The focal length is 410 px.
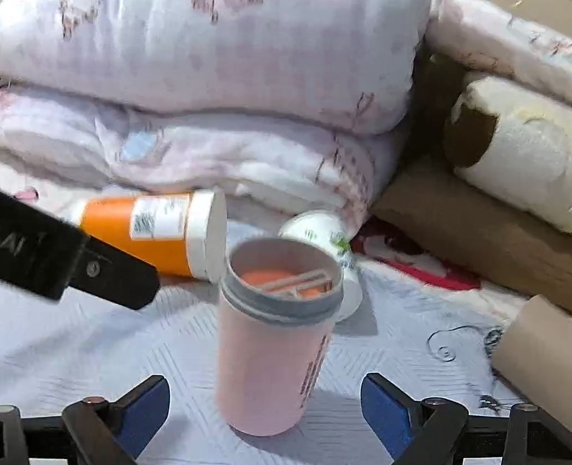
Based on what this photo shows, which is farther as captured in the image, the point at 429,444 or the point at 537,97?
the point at 537,97

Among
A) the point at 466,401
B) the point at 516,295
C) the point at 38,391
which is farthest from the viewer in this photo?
the point at 516,295

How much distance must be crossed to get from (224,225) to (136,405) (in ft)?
0.854

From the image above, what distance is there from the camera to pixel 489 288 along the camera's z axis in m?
0.481

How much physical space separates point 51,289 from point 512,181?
472 mm

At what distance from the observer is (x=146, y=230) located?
0.322 metres

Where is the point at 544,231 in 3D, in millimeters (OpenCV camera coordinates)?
(323, -11, 445)

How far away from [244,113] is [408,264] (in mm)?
269

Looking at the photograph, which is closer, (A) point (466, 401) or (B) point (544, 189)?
(A) point (466, 401)

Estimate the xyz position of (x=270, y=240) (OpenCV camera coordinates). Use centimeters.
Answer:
(-0.8, 0.4, 21.9)

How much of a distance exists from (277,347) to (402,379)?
15.5 cm

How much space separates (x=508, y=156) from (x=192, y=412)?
40.7 centimetres

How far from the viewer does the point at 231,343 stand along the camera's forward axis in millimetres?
198

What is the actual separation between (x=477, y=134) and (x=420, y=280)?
0.589 feet

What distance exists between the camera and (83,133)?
48.8 centimetres

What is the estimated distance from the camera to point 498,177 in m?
0.433

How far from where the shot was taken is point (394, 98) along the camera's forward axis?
1.375 ft

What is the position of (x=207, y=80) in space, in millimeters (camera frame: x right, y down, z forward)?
(-81, -165, 417)

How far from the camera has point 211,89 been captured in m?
0.427

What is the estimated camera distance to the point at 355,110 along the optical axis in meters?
0.416

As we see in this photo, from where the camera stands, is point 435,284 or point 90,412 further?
point 435,284

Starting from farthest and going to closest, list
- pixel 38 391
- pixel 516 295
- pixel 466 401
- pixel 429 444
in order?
pixel 516 295 > pixel 466 401 > pixel 38 391 > pixel 429 444

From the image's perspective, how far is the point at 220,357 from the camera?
21.3cm
